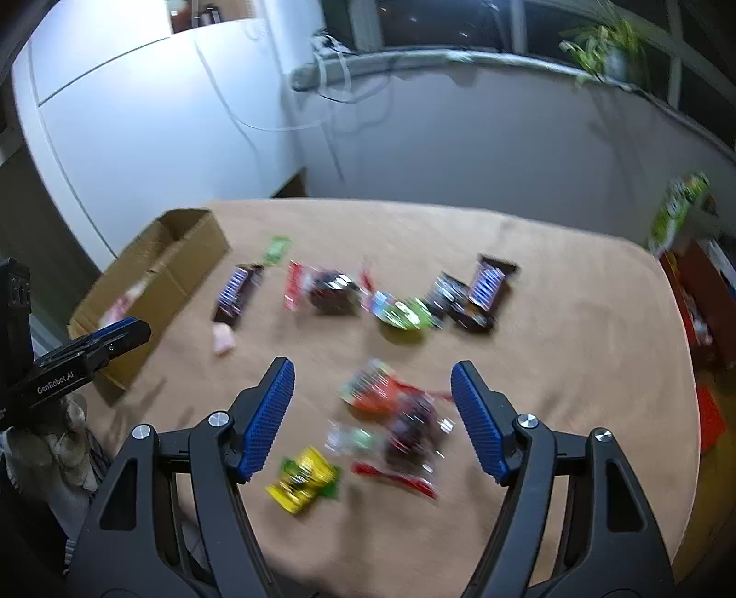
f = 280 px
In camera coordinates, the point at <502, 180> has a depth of 638 mm.
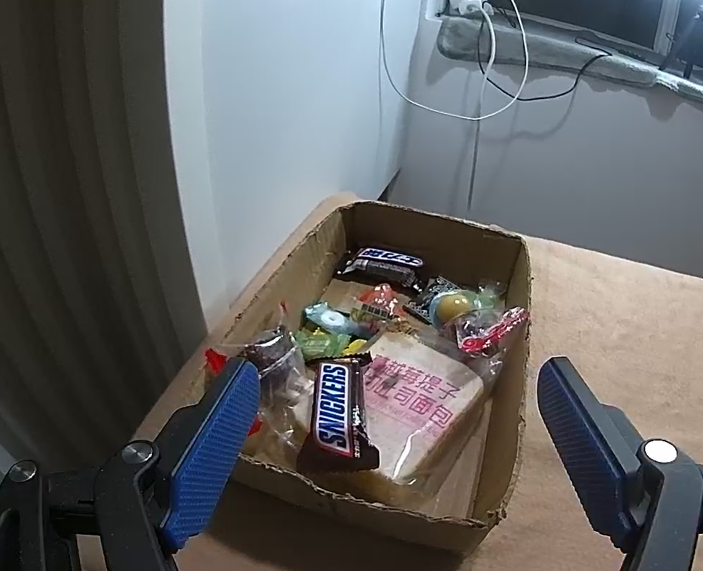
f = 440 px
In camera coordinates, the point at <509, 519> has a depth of 216 mm.
